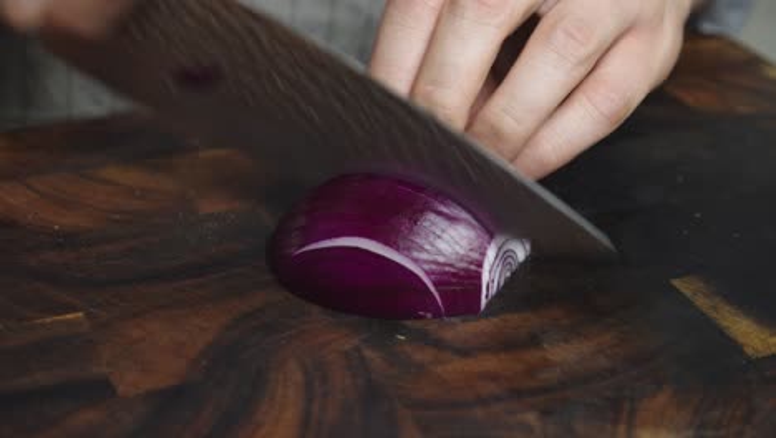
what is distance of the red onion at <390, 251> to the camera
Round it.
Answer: approx. 0.51 m
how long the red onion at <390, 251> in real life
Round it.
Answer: approx. 0.07 m
